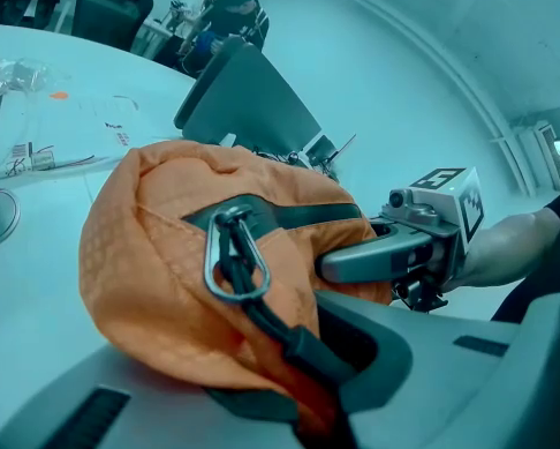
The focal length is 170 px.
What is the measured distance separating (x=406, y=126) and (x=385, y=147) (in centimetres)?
39.7

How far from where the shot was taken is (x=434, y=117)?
4.796 ft

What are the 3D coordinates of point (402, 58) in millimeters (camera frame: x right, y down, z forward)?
(1555, -2122, 1315)

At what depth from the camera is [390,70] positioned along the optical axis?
1455 millimetres

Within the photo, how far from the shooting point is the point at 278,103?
0.43m

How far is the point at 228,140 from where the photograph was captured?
438 millimetres

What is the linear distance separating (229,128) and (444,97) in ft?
9.04

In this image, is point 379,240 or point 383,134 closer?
point 379,240

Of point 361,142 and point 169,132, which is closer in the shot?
point 169,132

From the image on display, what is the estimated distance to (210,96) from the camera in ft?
0.92

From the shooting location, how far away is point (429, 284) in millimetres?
147

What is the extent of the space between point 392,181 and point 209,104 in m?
2.34

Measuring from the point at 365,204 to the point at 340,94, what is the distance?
1541 millimetres

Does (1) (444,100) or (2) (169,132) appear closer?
(2) (169,132)

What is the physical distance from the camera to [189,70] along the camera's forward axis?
2.990 ft

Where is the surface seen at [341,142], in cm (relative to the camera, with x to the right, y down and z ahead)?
(80.1, -106.9, 202.6)

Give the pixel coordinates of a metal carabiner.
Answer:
[234, 256]

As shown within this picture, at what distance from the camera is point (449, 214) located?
11.7 cm
